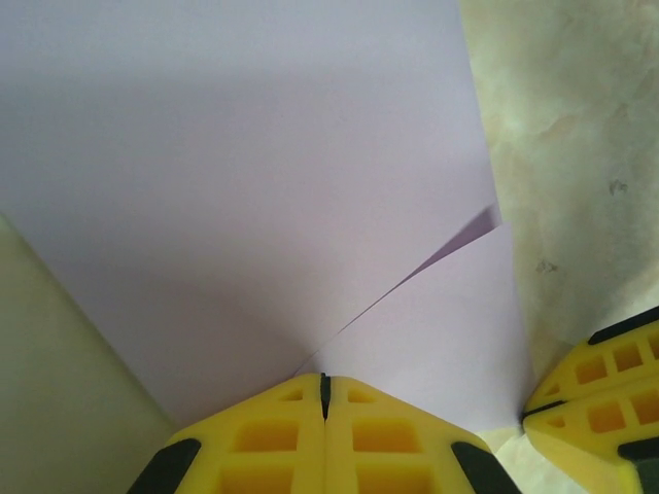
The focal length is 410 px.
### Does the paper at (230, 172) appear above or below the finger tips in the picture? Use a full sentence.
The paper at (230, 172) appears above the finger tips in the picture.

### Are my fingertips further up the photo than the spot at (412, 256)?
No.

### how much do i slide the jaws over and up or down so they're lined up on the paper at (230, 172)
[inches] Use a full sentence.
Pointing the fingers straight at the paper at (230, 172) calls for a shift of 0.7 inches to the left and 2.0 inches up.

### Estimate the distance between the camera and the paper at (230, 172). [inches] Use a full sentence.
Relative to the camera, the paper at (230, 172) sits at a depth of 3.1 inches.

